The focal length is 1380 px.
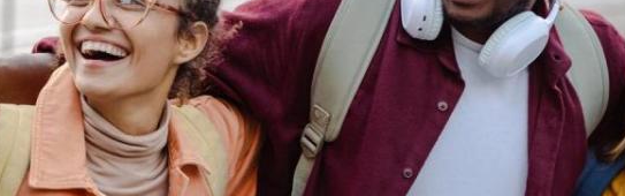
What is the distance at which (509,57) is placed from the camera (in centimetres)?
306

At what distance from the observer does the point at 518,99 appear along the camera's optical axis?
3.22m

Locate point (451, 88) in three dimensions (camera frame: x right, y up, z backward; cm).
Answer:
(32, 2, -314)

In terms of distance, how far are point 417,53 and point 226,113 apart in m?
0.46

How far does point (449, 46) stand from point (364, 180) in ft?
1.22

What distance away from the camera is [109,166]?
279 cm

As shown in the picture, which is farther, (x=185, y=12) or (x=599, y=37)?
(x=599, y=37)

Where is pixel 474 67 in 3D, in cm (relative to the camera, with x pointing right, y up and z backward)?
(37, 7, -320)

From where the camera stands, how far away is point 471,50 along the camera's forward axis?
3.20 meters

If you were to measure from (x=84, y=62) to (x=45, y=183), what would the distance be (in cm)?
27

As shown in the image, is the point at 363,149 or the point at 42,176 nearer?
the point at 42,176

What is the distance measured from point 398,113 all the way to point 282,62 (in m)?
0.29

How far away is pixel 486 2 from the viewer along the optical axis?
309cm

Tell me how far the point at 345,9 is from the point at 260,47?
218 mm

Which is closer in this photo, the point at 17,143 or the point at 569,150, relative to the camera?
the point at 17,143

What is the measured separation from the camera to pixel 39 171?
8.67 feet

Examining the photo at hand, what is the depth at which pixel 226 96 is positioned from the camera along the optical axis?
314 cm

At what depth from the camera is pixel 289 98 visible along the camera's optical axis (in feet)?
10.3

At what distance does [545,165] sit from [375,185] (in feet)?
1.28

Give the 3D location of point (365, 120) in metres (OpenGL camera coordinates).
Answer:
(0.12, -0.05, -3.13)

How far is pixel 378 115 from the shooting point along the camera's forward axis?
10.2 feet
